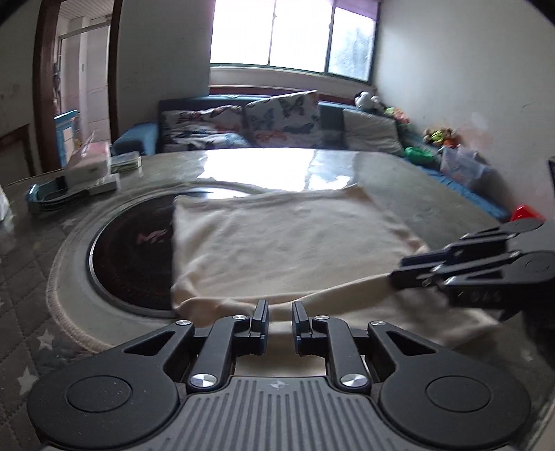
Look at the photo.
- table position in the image: [434, 205]
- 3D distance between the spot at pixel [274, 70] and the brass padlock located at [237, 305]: no brass padlock in view
- closest between the spot at pixel [383, 73] and the spot at pixel [460, 305]: the spot at pixel [460, 305]
- the spot at pixel [423, 143] z distance from camera: 2.04 metres
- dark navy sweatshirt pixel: can't see any dark navy sweatshirt
